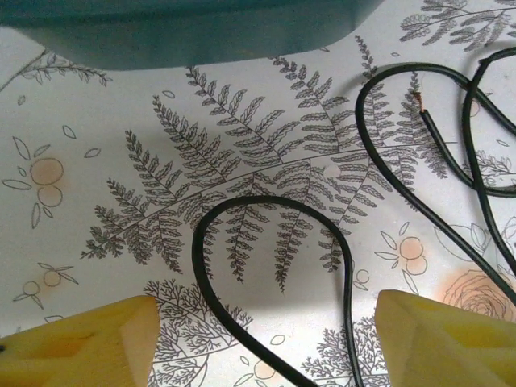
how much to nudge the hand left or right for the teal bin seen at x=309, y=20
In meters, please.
0.012 meters right
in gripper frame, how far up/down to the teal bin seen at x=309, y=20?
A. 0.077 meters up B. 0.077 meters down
A
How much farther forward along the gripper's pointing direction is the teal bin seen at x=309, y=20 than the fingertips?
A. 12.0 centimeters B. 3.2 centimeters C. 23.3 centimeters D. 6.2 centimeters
B
